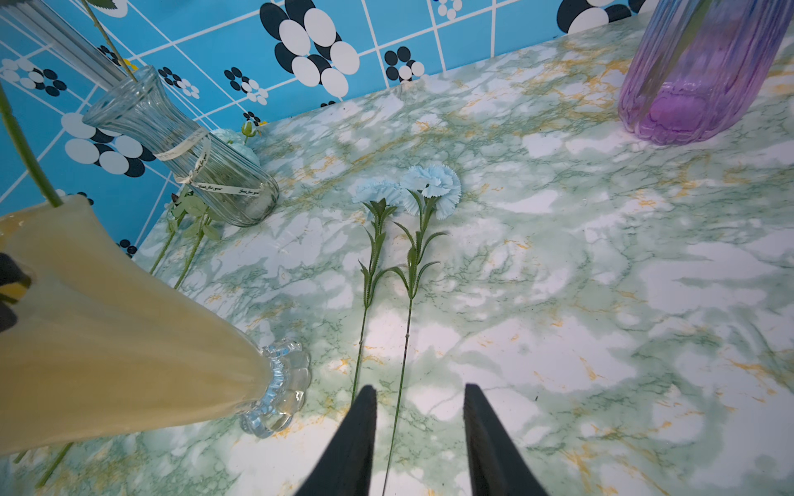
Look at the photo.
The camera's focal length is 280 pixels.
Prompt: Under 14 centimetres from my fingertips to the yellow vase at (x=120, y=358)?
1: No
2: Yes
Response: 1

